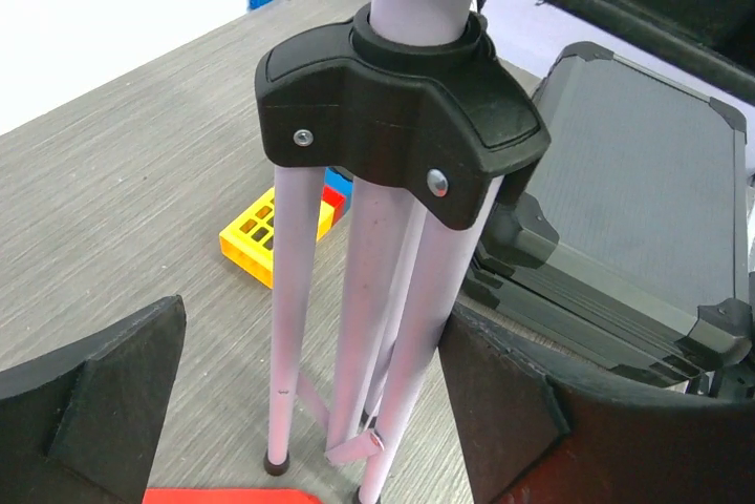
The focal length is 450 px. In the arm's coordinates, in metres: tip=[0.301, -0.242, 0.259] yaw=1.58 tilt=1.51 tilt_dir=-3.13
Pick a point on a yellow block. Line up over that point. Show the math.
Yellow block: at (246, 235)
Where the gripper would land: (291, 465)
Gap right in the image ≈ -0.047 m
Gap up in the image ≈ 0.185 m
Image right, in the arm's axes = (cos(yaw), sin(yaw)) = (cos(1.58), sin(1.58)) = (-0.009, 1.000)
Image up, in the arm's axes = (-sin(yaw), cos(yaw)) = (-1.000, -0.009)
Move = gap right * image right + gap up * image up = -0.047 * (-0.009, 1.000) + 0.185 * (-1.000, -0.009) = (-0.185, -0.049) m
New position = tip + move = (0.301, -0.242) + (-0.185, -0.049) = (0.116, -0.291) m
Length of the move = sqrt((-0.185)^2 + (-0.049)^2) = 0.191 m
Lined up before moving (within 0.02 m)? 0.191 >= 0.02, so no
